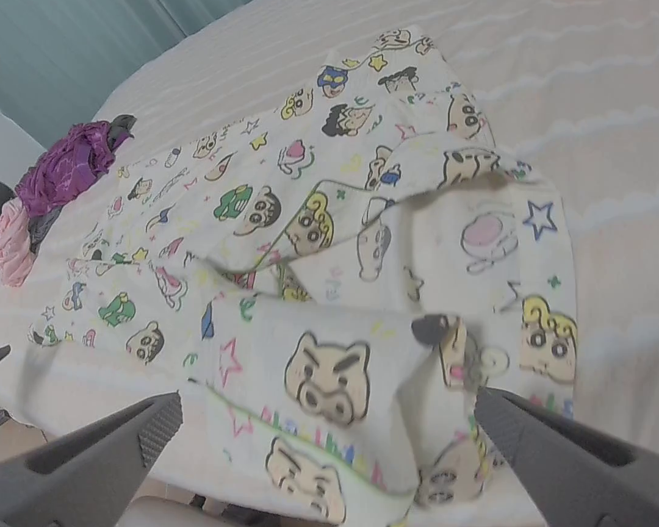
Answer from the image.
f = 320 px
Operator: At what distance from the camera does the surface at 81,327 appear? (Unit: centimeters) Leave out the unit.
Robot: 31.0
Operator: Could you work out the distance between the surface at 315,173 and the surface at 548,147? (Unit: centimeters) Leave out the unit.
Robot: 19.7
Operator: which one is more distant the surface at 226,216 or the surface at 344,297
Robot: surface at 226,216
Operator: Taking the surface at 548,147 as the reference, how far behind it is the surface at 168,374 in depth? (Unit: centimeters) Leave out the unit.
Robot: 3.9
Operator: Please report the distance between the lens and the surface at 315,173. (Unit: centimeters) Leave out the unit.
Robot: 28.5
Operator: In this picture, how far from the camera is the surface at 419,307? (Unit: centimeters) Leave out the unit.
Robot: 18.3
